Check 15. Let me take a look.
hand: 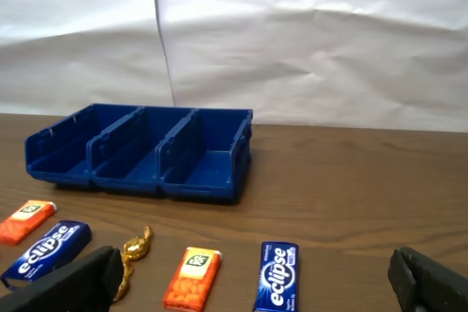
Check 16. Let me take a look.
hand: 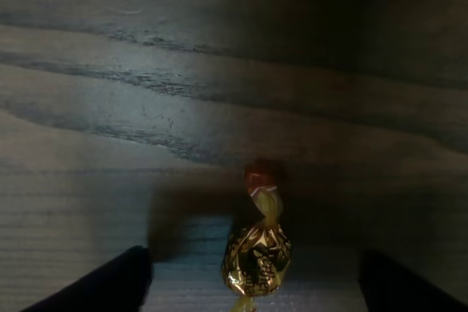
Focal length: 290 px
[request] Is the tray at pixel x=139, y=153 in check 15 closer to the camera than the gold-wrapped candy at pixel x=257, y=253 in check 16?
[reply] No
